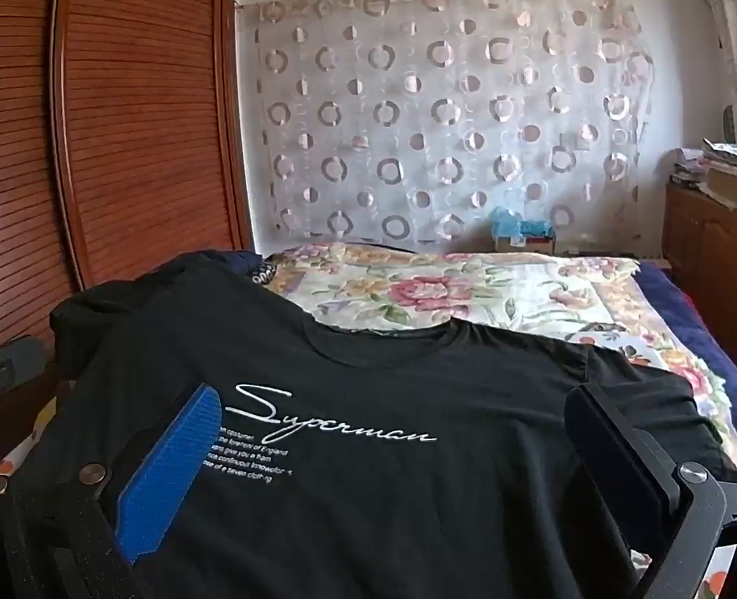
The camera is separated from the spot at <407, 32> by 186 centimetres.
The camera is separated from the spot at <105, 210> by 84 centimetres.
The camera is separated from the spot at <440, 188> by 213 centimetres.
The camera is separated from the spot at <345, 96> by 206 centimetres.
The camera is separated from the spot at <364, 320> by 109 centimetres.
The camera is separated from the spot at <515, 237> by 195 centimetres.
From the lens, the spot at <636, 458> is about 7 centimetres away.
